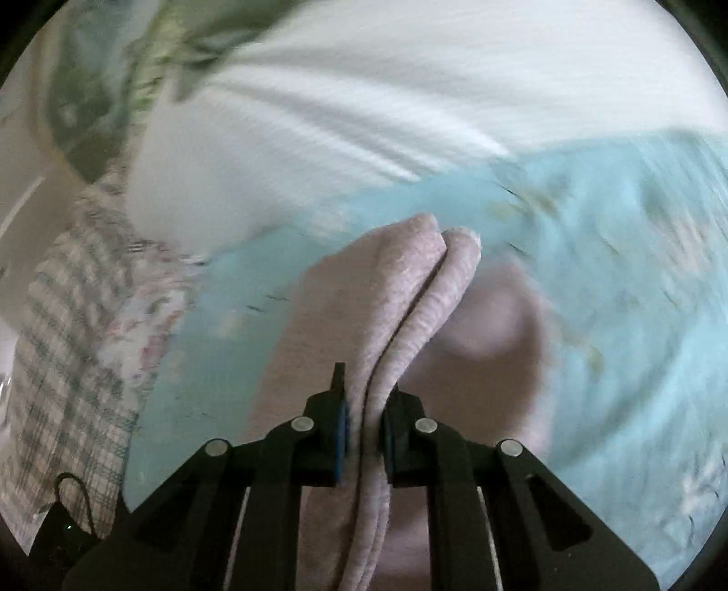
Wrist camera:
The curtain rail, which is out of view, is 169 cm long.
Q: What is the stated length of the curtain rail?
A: The stated length of the curtain rail is 169 cm.
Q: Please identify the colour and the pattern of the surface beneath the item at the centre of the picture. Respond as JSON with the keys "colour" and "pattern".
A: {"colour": "light blue", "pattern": "floral"}
Q: Estimate how far from the lens the point seen at (410, 100) is. Use centimeters.
A: 23.1 centimeters
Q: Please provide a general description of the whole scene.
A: A black gripper is holding up a fold of soft, pale pink fabric above a light blue cloth with a faint floral pattern. White gathered fabric lies behind it, and checked and floral fabrics are visible on the left.
Q: How far away does the spot at (217, 390) sit from the point where this was shot? Use centimeters.
A: 34.5 centimeters
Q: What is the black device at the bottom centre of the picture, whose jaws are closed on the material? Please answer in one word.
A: Gripper
